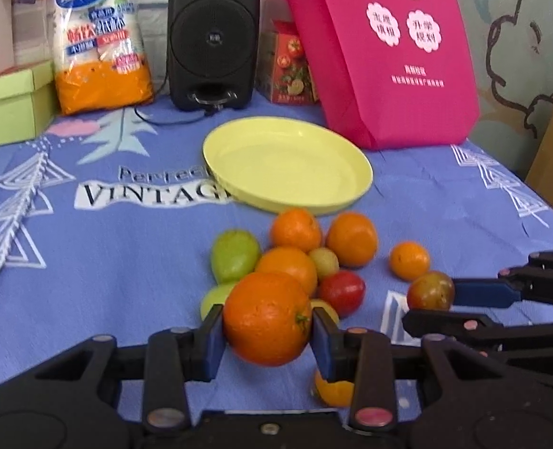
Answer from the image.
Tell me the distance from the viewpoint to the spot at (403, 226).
~33.9cm
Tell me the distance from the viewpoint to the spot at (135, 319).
~21.2cm
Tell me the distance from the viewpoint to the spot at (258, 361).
~13.3cm
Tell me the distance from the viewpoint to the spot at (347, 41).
~41.2cm
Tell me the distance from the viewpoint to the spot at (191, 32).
~42.1cm
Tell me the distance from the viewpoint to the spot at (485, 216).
~37.4cm
